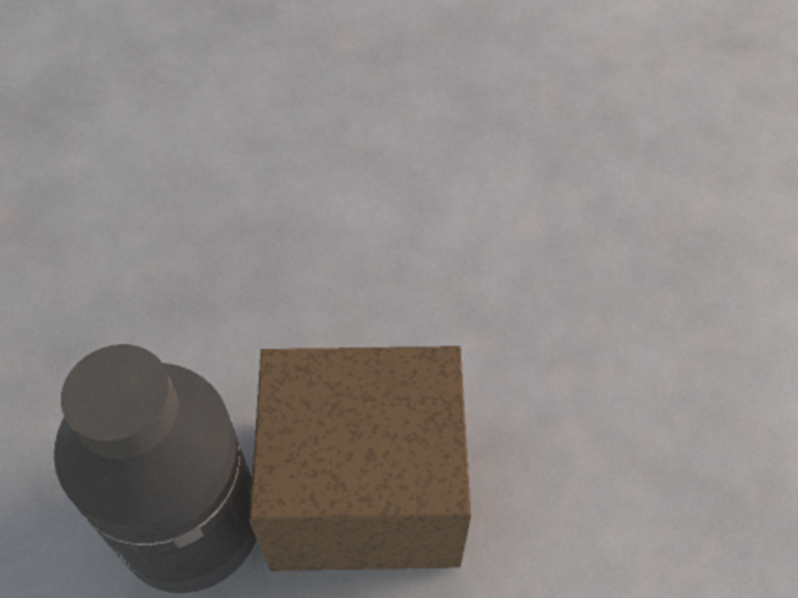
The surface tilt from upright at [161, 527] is 1°.
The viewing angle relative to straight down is 32°.
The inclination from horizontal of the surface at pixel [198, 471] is 57°.
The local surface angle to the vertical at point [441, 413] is 90°.
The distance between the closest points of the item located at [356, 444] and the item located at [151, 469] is 4 millimeters.
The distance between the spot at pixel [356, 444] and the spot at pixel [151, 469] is 69 millimeters.
